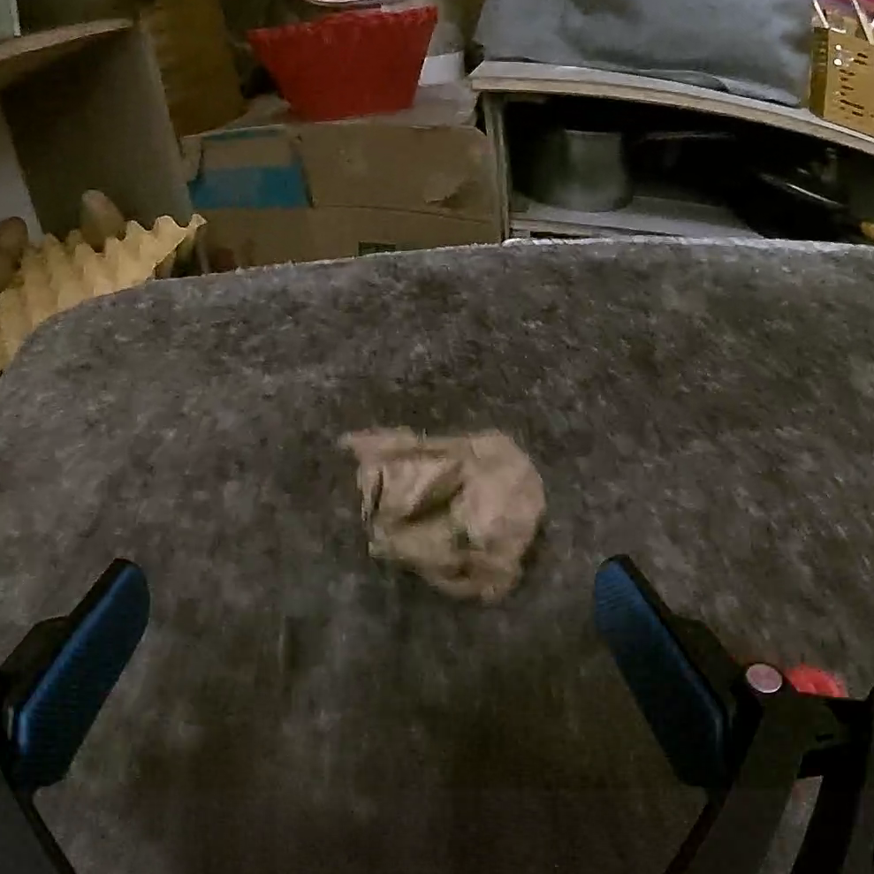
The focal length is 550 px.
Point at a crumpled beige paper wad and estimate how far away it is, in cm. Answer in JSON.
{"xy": [451, 508], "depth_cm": 12.6}
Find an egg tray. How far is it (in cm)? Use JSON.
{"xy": [58, 283], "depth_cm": 52.0}
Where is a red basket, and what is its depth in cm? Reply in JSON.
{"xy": [341, 60], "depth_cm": 52.4}
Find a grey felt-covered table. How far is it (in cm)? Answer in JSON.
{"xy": [764, 424], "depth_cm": 17.3}
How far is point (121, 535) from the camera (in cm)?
17.3
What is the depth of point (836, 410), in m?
0.171
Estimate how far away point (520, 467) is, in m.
0.133
